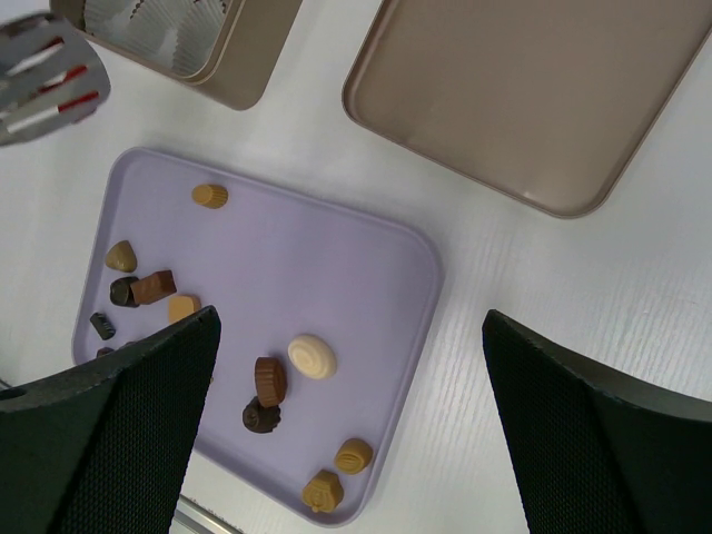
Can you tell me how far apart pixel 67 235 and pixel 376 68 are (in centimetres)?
33.9

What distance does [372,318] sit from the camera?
0.303 meters

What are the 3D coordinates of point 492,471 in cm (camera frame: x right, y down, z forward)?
(8.5, 13.0, 27.4)

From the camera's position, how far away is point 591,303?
255 mm

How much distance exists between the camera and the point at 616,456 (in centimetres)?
7.4

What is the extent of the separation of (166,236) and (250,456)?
0.642ft

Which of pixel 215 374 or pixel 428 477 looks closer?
pixel 428 477

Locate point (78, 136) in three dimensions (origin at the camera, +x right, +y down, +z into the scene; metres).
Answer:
(-0.271, -0.127, 0.419)

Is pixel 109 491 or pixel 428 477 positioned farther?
pixel 428 477

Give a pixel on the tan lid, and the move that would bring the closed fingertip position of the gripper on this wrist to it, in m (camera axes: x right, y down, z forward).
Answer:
(545, 89), offset (0.118, -0.126, 0.115)

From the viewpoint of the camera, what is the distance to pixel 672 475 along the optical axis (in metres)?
0.061

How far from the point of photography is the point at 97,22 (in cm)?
37.5

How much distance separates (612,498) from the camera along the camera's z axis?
2.96 inches

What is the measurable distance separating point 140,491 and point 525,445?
0.308ft

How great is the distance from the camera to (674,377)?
23.9 cm

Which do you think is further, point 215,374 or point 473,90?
point 215,374

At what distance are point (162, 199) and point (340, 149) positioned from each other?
6.67 inches

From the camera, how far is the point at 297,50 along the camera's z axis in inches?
12.94
